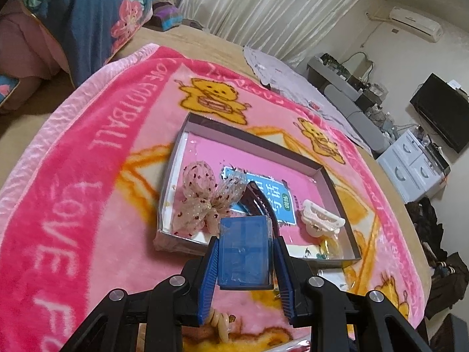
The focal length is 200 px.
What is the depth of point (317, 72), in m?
2.402
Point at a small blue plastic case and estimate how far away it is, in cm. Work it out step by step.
Position in the image: (246, 239)
Edge pixels: (244, 216), (245, 290)
Span in pixels = √((245 − 244)² + (290 − 216)²) = 74 px
Actual span ≈ 4.3 cm
Depth = focal length × actual span ÷ span in pixels = 200 × 4.3 ÷ 74 = 11.6 cm
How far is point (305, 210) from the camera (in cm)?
31.2
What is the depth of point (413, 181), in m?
1.245
